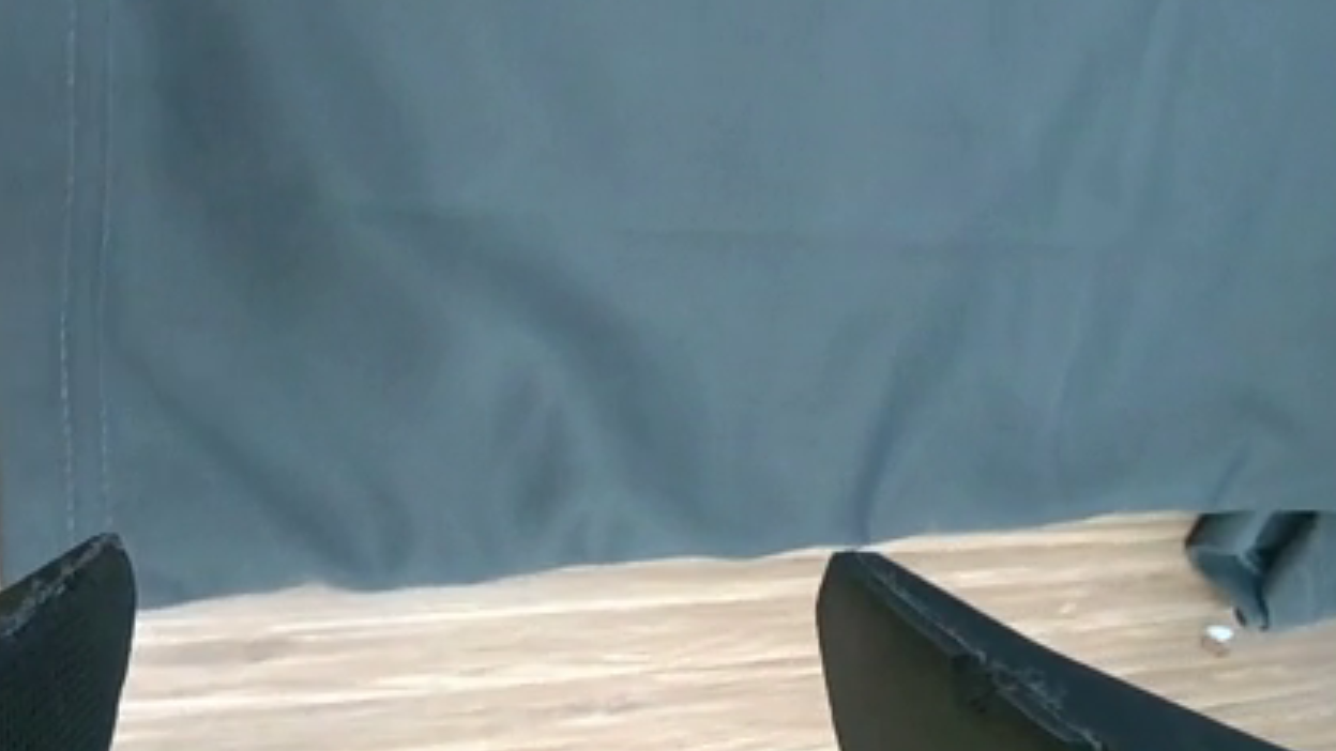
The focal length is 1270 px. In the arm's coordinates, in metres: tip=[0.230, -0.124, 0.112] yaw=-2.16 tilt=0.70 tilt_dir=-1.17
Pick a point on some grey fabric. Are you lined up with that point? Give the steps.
Grey fabric: at (634, 94)
Going straight down, the gripper lands at: (266, 366)
Gap right in the image ~ 0.076 m
Gap up in the image ~ 0.047 m
Image right, in the arm's axes = (cos(yaw), sin(yaw)) = (cos(-2.16), sin(-2.16)) = (-0.556, -0.831)
Image up, in the arm's axes = (-sin(yaw), cos(yaw)) = (0.831, -0.556)
Move = gap right * image right + gap up * image up = 0.076 * (-0.556, -0.831) + 0.047 * (0.831, -0.556) = (-0.003, -0.089) m
Target = tip + move = (0.230, -0.124) + (-0.003, -0.089) = (0.227, -0.213) m
Length of the move = sqrt((-0.003)**2 + (-0.089)**2) = 0.089 m
Lined up (within 0.02 m)? 0.089 >= 0.02, so no
